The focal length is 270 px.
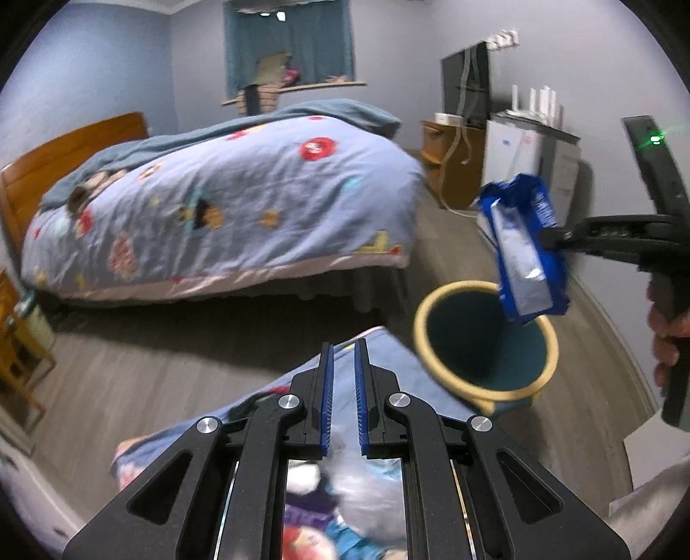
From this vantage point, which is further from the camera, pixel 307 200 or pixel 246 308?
pixel 246 308

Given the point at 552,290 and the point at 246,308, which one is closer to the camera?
the point at 552,290

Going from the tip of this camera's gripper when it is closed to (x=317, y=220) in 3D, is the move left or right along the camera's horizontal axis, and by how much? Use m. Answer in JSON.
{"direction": "left", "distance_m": 0.052}

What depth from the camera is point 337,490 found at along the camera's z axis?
23.2 centimetres

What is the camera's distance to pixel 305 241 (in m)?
0.490

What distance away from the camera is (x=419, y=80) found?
2.154m

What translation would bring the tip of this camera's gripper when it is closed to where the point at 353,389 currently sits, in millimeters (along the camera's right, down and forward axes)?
(13, 114, 227)

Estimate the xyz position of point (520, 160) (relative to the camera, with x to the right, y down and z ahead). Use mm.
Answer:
(613, -436, 706)

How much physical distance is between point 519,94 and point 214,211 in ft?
4.357

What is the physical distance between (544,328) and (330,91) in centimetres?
300.1

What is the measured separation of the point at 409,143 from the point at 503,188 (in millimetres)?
2958

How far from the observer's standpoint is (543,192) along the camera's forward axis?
18.9 centimetres

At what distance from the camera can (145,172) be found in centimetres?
59.3

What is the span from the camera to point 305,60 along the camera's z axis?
2.399 m

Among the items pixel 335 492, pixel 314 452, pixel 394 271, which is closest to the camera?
pixel 314 452

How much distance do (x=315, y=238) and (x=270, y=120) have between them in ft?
1.475

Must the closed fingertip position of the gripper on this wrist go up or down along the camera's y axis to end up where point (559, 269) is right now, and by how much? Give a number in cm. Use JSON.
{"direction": "up", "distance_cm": 4.8}

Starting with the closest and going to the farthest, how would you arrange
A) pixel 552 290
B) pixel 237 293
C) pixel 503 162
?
pixel 552 290 < pixel 237 293 < pixel 503 162

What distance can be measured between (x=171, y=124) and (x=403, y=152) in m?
3.257

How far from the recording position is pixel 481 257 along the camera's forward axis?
1.026m

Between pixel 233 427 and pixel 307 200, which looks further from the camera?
pixel 307 200

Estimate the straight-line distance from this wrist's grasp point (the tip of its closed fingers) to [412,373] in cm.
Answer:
27.4

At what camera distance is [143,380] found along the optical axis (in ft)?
2.008

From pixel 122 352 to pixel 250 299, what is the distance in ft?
1.829

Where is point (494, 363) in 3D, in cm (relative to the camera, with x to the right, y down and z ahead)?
(34.2, 18.0, 52.2)

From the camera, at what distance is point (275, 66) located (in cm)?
237.5

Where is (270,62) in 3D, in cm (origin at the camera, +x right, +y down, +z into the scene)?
(-92.2, -275.0, 232.7)
